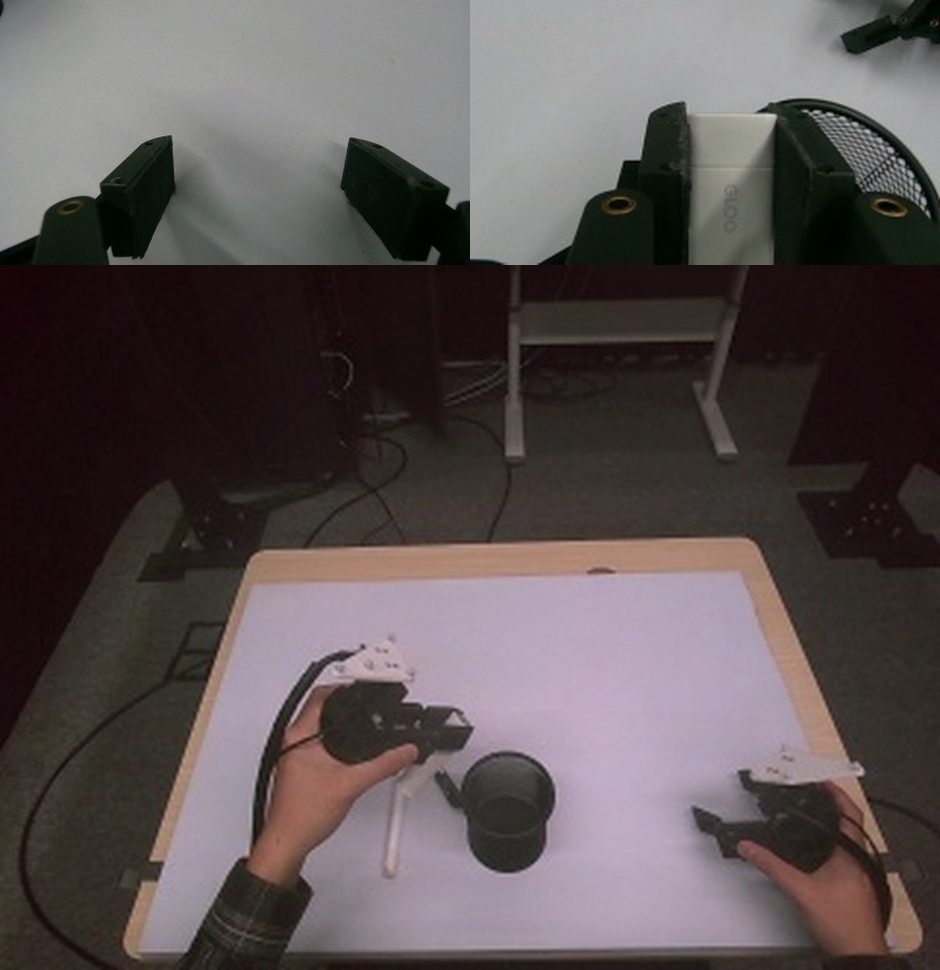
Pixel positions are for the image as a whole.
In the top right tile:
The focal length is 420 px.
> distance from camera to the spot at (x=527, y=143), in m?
0.253 metres.
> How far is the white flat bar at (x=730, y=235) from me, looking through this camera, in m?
0.097 metres.
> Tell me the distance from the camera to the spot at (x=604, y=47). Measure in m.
0.306 metres.
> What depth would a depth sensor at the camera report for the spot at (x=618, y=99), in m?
0.284 metres.
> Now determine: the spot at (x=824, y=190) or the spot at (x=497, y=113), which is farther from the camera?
The spot at (x=497, y=113).
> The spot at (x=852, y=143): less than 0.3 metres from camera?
Yes.
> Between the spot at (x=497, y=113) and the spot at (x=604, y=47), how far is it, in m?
0.089 metres.
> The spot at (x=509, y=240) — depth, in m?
0.222 metres.
